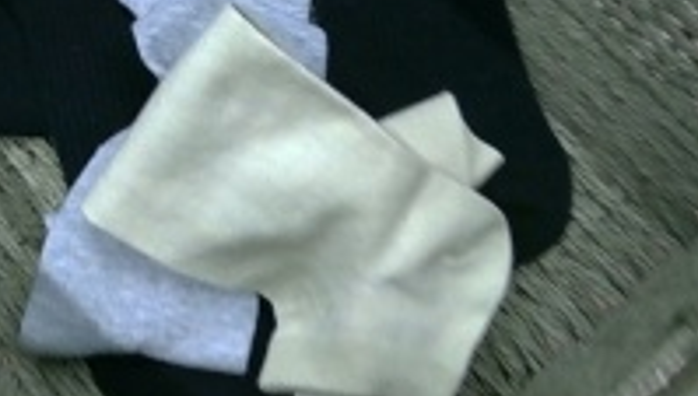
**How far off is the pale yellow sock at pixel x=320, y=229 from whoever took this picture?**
227 millimetres

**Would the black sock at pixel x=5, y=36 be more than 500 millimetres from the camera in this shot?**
no

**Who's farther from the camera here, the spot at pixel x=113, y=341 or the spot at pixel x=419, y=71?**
the spot at pixel x=419, y=71

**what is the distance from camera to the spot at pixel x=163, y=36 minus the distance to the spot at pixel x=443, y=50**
-44 millimetres

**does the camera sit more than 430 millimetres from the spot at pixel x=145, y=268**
no

